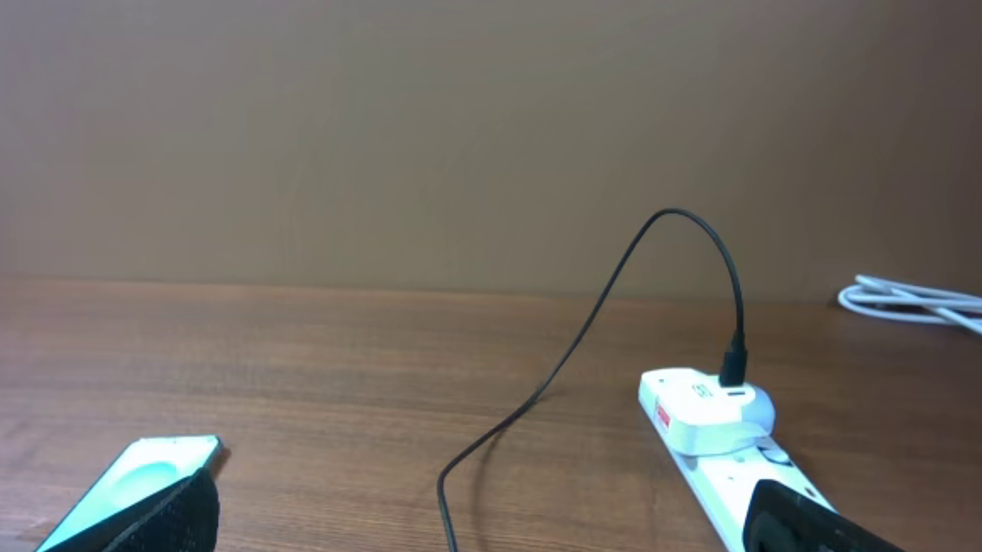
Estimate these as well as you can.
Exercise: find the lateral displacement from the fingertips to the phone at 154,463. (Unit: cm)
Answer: left by 22.0 cm
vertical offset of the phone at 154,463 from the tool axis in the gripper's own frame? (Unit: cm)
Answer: down by 17.7 cm
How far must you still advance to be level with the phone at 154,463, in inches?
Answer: 8.4 in
